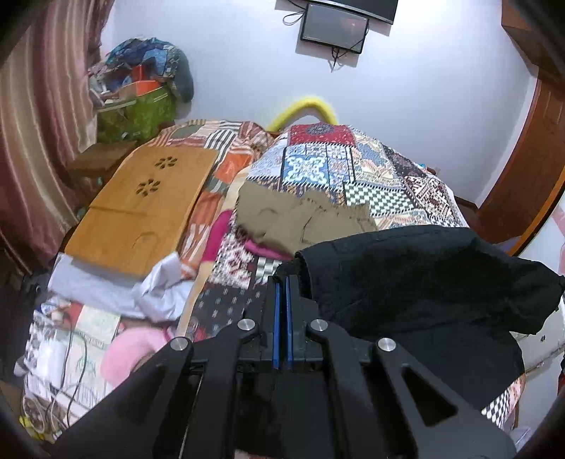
1. From this vantage point, how far off is the light bamboo lap tray at (141, 204)? No need to be exact.
47 centimetres
2. Depth to pixel (273, 236), please. No need to be exact.
37 centimetres
3. depth of pixel (255, 179)
No need to be exact.
60 centimetres
4. Compute the depth of pixel (180, 214) in camera coordinates. No need to be exact.
48 centimetres
5. Which of the two, pixel (294, 57) or pixel (194, 211), is further from the camera?
pixel (294, 57)
6. What depth does the camera see pixel (160, 195) at? No need to be exact.
51 centimetres
7. Is pixel (189, 228) more than 20 centimetres from where the picture was taken? Write 1 for yes and 0 for no.
1
